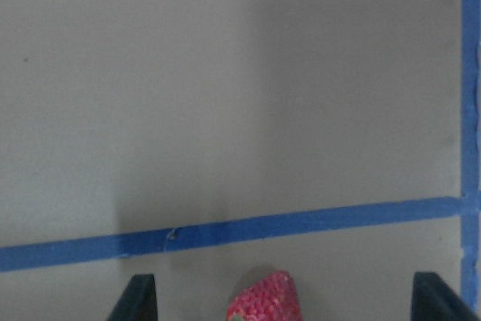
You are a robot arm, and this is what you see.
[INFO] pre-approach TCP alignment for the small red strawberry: Left by 0.7 centimetres / down by 1.2 centimetres
